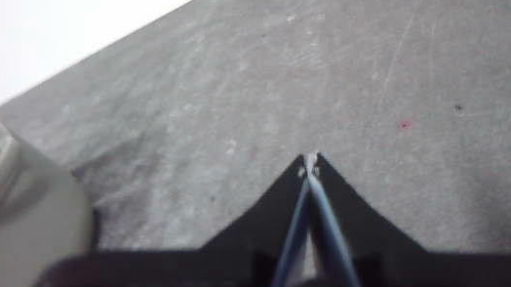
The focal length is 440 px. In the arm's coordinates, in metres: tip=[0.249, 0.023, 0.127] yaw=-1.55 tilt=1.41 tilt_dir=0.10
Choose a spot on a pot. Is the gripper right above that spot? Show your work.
Pot: at (29, 210)
Going straight down, the gripper lands: below the image
Offset right in the image ~ -0.237 m
Offset up in the image ~ 0.113 m
Image right, in the arm's axes = (cos(yaw), sin(yaw)) = (cos(-1.55), sin(-1.55)) = (0.021, -1.000)
Image up, in the arm's axes = (-sin(yaw), cos(yaw)) = (1.000, 0.021)
Move = offset right * image right + offset up * image up = -0.237 * (0.021, -1.000) + 0.113 * (1.000, 0.021) = (0.108, 0.239) m
Target = tip + move = (0.249, 0.023) + (0.108, 0.239) = (0.357, 0.262) m
Length of the move = sqrt(0.108**2 + 0.239**2) = 0.262 m
Lined up (within 0.02 m)? 0.262 >= 0.02, so no
